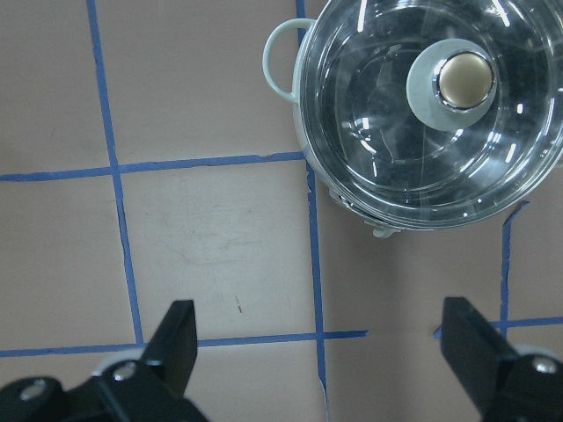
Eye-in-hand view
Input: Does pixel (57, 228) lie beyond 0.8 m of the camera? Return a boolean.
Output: False
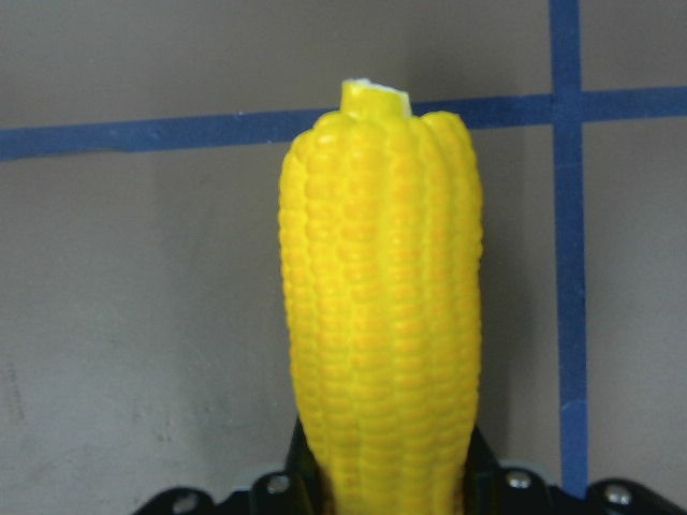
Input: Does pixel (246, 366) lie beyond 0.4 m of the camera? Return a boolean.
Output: False
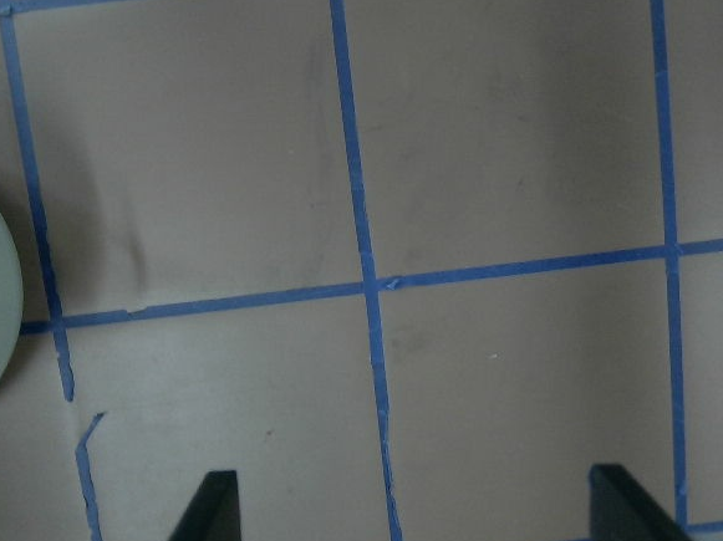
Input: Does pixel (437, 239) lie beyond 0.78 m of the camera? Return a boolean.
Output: False
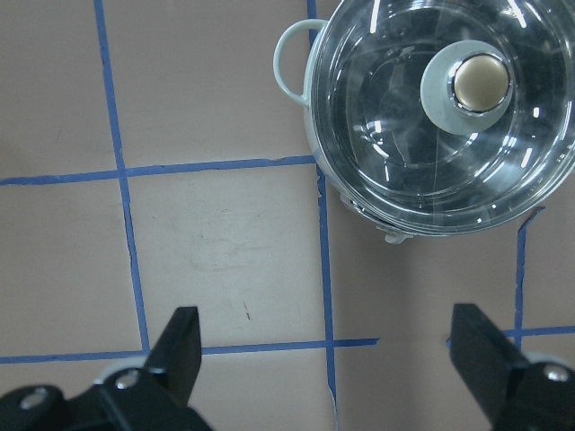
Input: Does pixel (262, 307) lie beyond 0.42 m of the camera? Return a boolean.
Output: True
